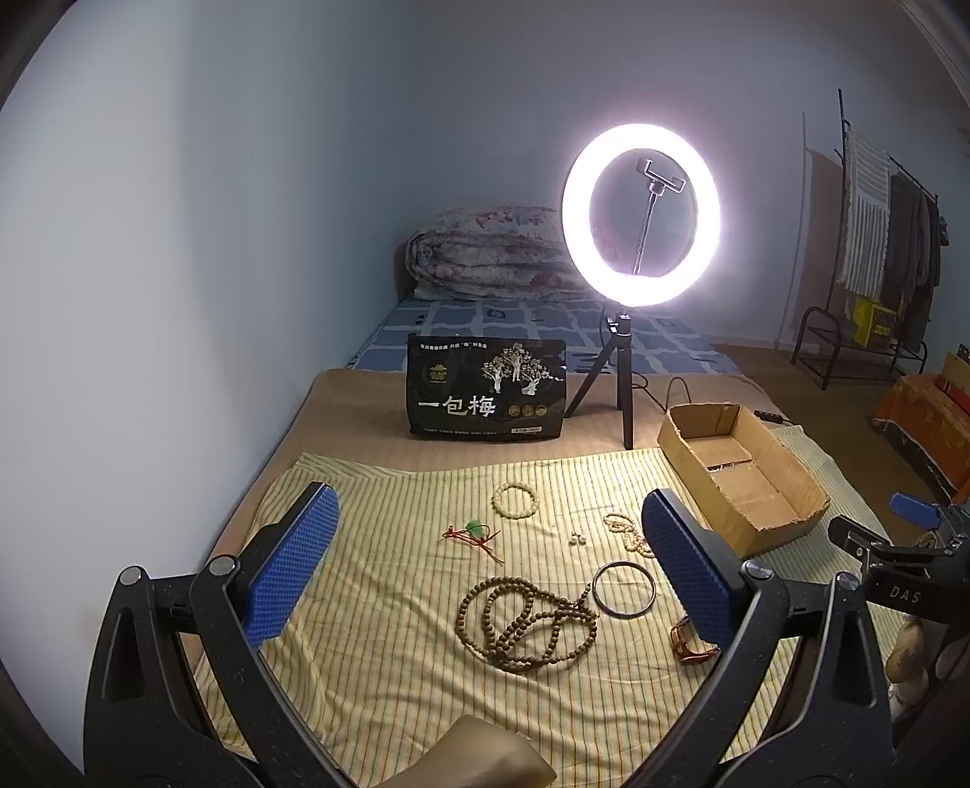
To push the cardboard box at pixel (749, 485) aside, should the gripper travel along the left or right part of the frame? Right.
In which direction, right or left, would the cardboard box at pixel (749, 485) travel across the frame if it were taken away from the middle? Right.
